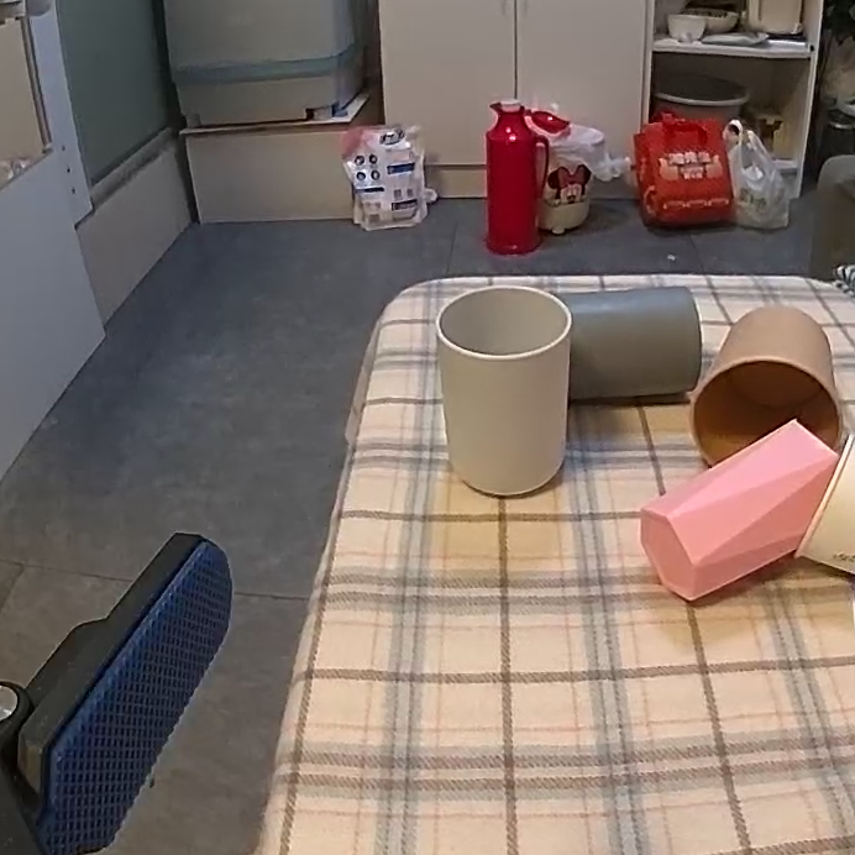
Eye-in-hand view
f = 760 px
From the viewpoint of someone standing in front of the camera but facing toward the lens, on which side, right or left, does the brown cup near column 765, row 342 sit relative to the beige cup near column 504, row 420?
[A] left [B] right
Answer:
A
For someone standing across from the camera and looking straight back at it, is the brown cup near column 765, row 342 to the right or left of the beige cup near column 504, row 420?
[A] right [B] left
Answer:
B
